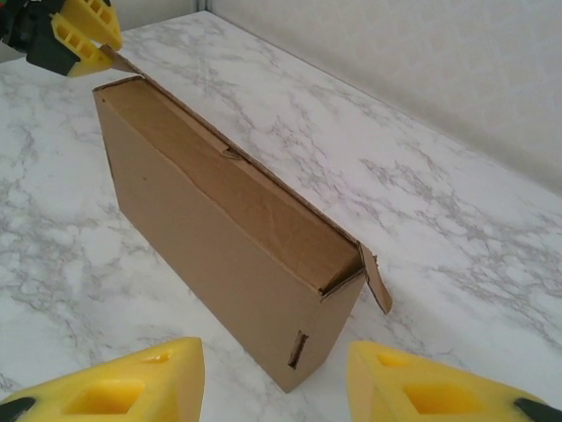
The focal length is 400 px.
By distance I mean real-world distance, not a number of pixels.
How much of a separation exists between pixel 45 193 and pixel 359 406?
492mm

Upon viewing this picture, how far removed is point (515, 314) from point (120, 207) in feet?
1.501

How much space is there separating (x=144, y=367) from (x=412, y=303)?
400mm

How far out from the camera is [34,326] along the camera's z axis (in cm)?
36.0

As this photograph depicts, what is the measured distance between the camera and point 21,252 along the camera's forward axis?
410mm

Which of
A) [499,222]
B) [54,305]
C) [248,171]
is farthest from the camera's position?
[499,222]

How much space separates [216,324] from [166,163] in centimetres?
16.8

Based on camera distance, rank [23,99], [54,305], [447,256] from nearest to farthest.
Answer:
[54,305], [447,256], [23,99]

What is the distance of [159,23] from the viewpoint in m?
0.830

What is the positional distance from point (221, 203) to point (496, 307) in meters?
0.341

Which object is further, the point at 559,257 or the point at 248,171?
the point at 559,257

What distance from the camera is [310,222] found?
0.271m

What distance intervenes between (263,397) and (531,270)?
357mm

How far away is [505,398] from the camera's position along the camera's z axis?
0.220 feet

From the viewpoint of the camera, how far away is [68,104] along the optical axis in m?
0.594

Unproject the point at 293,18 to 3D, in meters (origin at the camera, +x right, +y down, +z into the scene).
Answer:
(0.025, -0.386, 0.793)

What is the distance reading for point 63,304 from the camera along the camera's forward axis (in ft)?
1.238

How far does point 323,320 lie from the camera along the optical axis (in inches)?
10.55

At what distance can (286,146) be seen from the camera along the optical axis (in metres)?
0.592

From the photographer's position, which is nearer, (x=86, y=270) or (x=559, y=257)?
(x=86, y=270)

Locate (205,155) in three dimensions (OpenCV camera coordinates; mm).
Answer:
(-58, -43, 306)

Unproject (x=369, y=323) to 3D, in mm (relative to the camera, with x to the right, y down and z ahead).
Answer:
(90, 114, 409)

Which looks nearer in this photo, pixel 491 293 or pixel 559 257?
pixel 491 293
